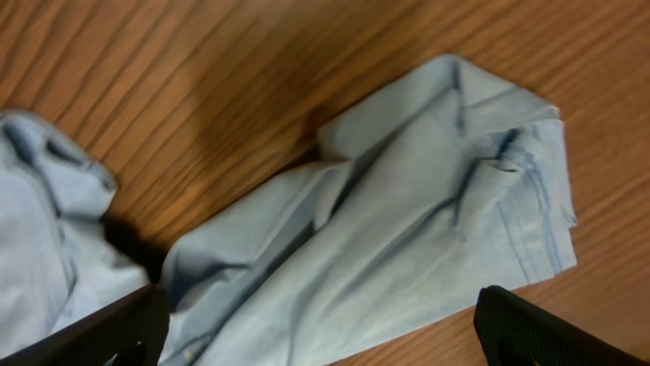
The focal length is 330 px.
In this image, the fabric located at column 358, row 250 sits on the gripper's right.
